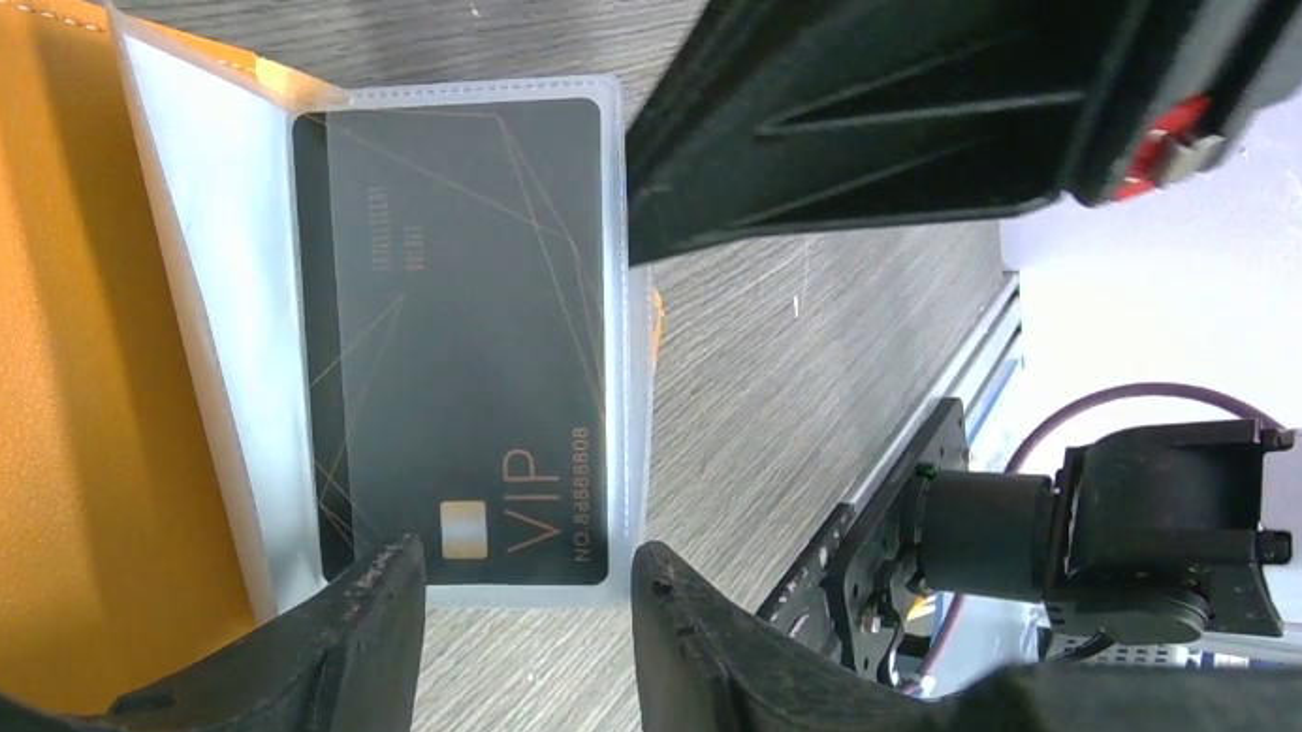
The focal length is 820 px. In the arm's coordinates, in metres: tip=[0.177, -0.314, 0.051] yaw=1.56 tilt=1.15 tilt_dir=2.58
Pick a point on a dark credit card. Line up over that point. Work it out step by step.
Dark credit card: pixel (446, 192)
Going straight down, the gripper lands at: (524, 554)
Offset right in the picture ≈ -0.017 m
Offset up in the picture ≈ 0.063 m
Picture right, in the arm's axes = (cos(yaw), sin(yaw)) = (cos(1.56), sin(1.56)) = (0.011, 1.000)
Picture up, in the arm's axes = (-sin(yaw), cos(yaw)) = (-1.000, 0.011)
Move = offset right × picture right + offset up × picture up = -0.017 × (0.011, 1.000) + 0.063 × (-1.000, 0.011) = (-0.063, -0.016) m
New position = tip + move = (0.177, -0.314) + (-0.063, -0.016) = (0.114, -0.330) m
Distance to move = √((-0.063)² + (-0.016)²) = 0.065 m
Already lined up (within 0.02 m)? 0.065 ≥ 0.02, so no
